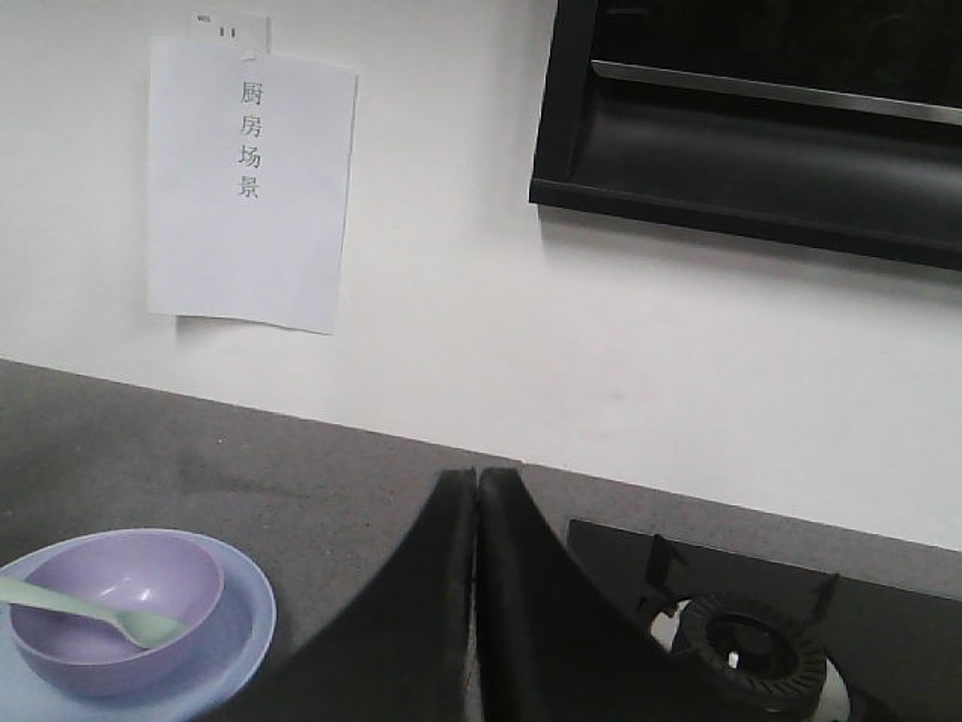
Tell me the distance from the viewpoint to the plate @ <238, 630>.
About 52.9 centimeters
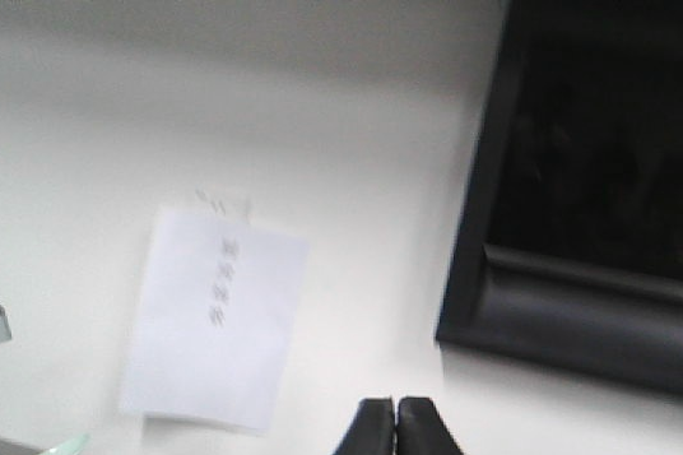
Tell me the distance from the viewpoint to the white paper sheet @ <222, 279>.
About 85.0 centimeters
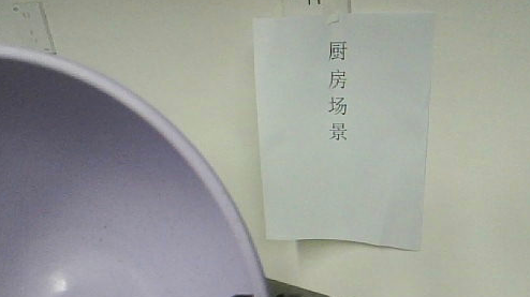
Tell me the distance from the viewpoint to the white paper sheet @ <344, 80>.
About 62.6 centimeters
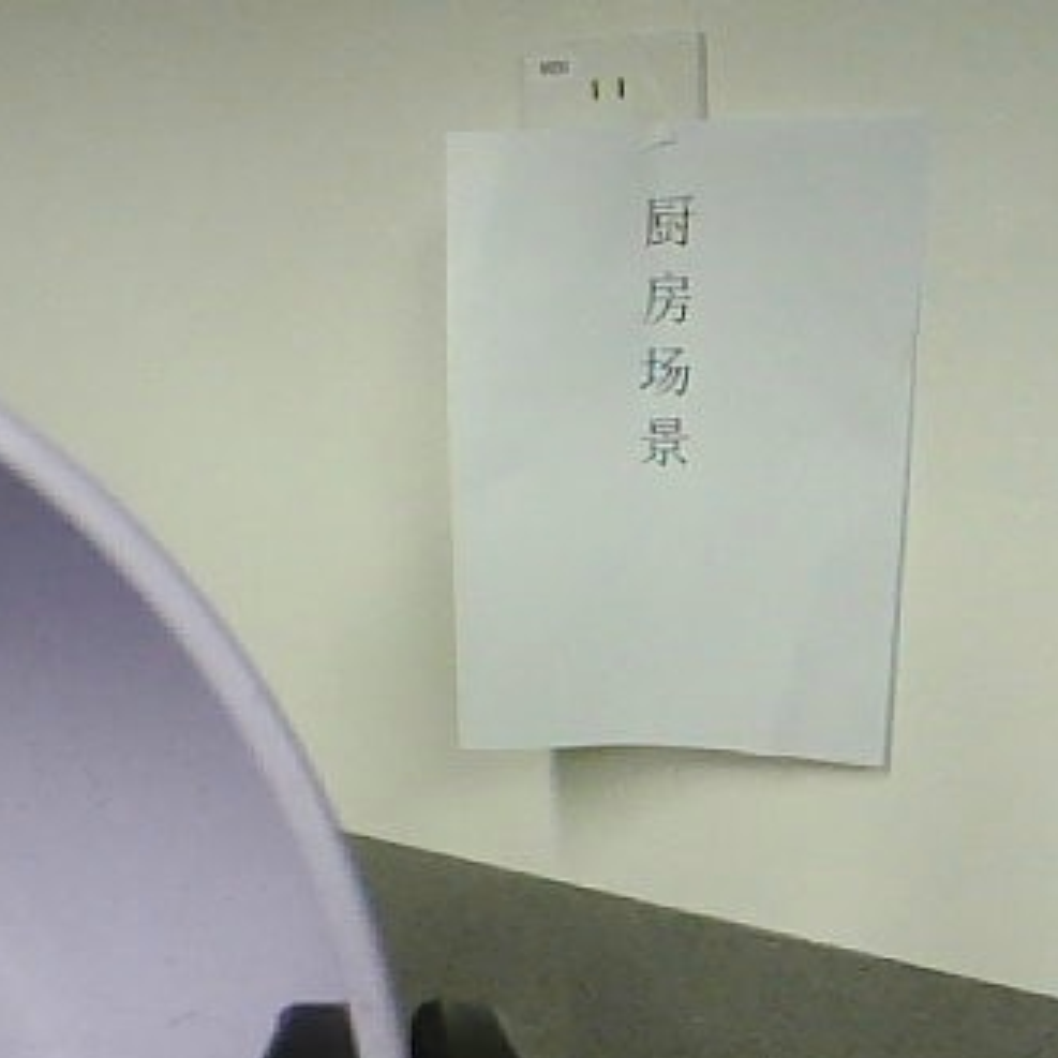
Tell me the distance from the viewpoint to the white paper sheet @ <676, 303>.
About 70.9 centimeters
